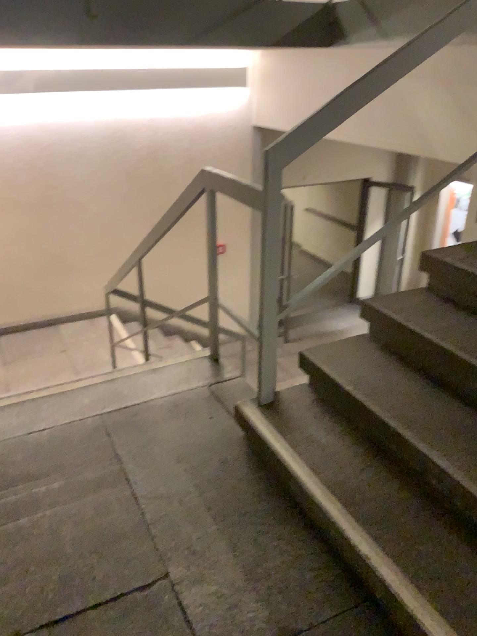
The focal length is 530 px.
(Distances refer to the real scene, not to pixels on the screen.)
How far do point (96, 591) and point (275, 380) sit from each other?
0.94 meters

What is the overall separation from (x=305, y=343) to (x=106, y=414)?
2.93 ft

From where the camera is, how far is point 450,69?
162 inches

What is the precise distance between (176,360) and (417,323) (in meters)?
1.26

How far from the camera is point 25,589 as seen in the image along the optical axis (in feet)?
4.94

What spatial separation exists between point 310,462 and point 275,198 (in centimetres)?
86

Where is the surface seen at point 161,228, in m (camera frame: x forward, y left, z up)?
(2.78, 0.40, 0.43)

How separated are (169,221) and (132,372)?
0.77 m

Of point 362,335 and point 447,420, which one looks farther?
point 362,335

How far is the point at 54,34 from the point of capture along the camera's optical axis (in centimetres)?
389

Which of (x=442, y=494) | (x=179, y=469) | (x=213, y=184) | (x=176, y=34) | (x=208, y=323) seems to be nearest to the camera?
(x=442, y=494)

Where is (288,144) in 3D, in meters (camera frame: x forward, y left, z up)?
(1.64, -0.16, 0.52)

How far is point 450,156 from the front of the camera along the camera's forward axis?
168 inches

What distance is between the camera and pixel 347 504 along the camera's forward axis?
157cm

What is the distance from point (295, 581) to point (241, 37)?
395 cm

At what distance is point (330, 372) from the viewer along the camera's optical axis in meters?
1.95

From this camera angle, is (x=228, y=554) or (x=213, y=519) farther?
(x=213, y=519)

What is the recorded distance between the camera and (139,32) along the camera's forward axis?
3918 millimetres

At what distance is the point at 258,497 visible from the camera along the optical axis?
1.83 meters

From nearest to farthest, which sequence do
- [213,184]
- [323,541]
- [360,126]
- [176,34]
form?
[323,541]
[213,184]
[176,34]
[360,126]

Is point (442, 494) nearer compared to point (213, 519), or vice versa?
point (442, 494)

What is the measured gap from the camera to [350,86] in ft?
5.40

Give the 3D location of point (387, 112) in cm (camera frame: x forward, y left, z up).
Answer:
(459, -130, 172)
